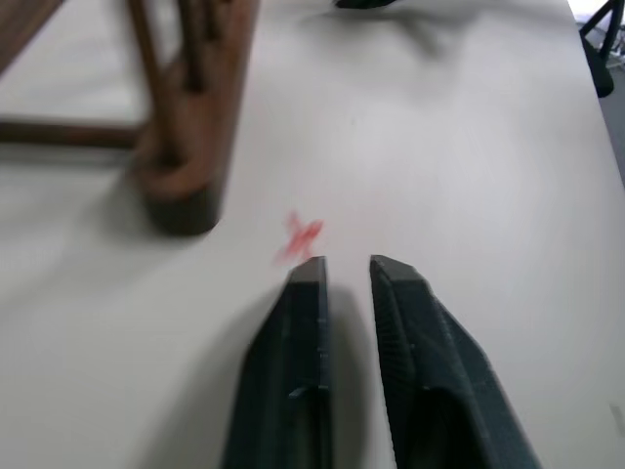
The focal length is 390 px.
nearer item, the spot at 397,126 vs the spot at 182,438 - The spot at 182,438.
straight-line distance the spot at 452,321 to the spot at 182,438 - 6.2 cm.
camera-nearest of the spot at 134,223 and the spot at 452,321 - The spot at 452,321.
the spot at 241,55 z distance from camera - 15.5 cm.
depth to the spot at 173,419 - 8.5 cm.
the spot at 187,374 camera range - 9.0 cm.
